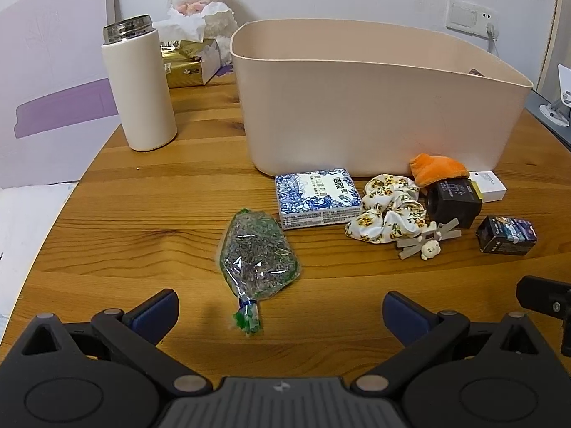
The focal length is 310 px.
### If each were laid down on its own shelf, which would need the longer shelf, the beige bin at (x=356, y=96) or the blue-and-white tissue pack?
the beige bin

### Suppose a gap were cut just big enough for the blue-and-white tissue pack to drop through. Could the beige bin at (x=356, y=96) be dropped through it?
no

